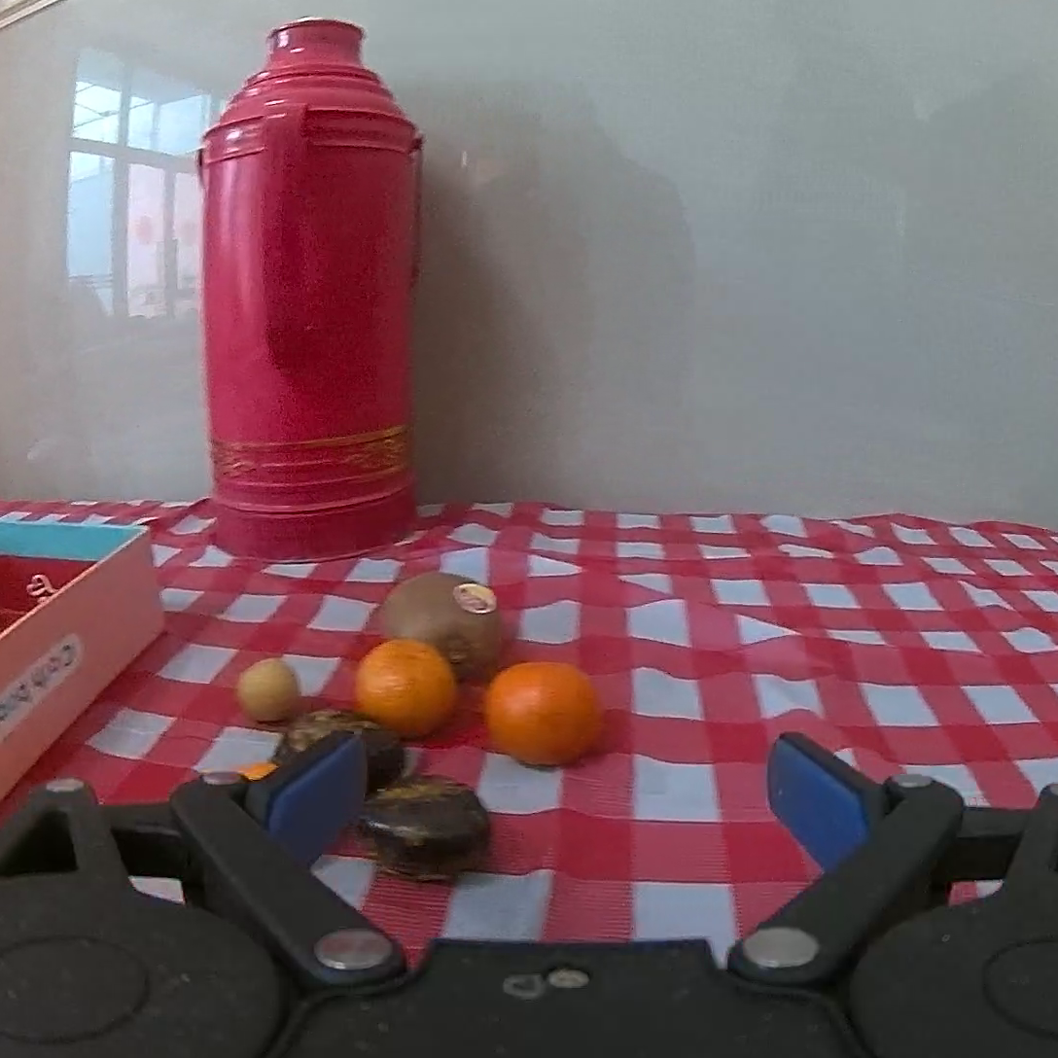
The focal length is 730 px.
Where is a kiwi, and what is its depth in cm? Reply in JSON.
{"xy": [444, 636], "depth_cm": 29.3}
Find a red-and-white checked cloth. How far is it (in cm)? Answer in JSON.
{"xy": [929, 689], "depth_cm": 30.9}
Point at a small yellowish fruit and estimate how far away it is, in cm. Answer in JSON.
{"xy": [267, 689], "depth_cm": 26.4}
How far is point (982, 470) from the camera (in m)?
0.55
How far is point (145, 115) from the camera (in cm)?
45.7
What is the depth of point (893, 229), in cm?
48.2
